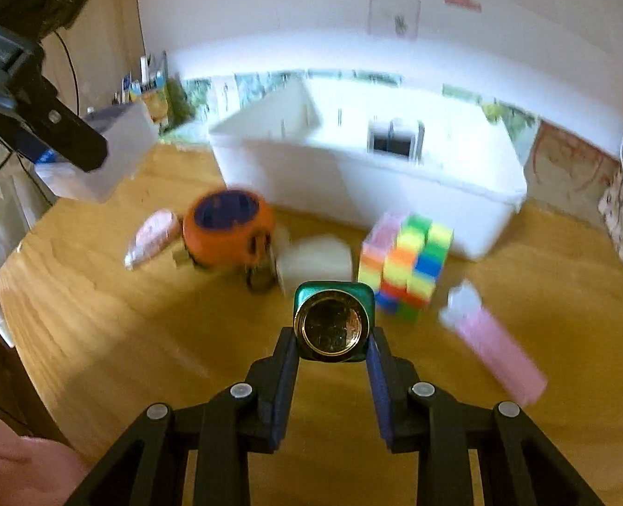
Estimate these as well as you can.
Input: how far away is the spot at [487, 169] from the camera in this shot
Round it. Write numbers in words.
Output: Thirty-one centimetres.
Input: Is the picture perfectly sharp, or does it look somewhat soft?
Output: Somewhat soft and blurry
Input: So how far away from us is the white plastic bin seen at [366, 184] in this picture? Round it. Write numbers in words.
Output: Twenty-three centimetres.
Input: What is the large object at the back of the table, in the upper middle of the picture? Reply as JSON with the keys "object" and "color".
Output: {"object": "bin", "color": "white"}
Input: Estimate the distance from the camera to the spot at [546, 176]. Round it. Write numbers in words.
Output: Thirty-three centimetres.
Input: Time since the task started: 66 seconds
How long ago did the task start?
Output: 66 seconds ago
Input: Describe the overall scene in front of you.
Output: You are looking at a wooden table against a pale wall, with a large white bin toward the back. In front of the bin are small items including a colorful puzzle cube, an orange rounded object and a pink object with a clear end. Your black gripper fingers reach in from the bottom and are around a small green object with a round, gold-rimmed face.
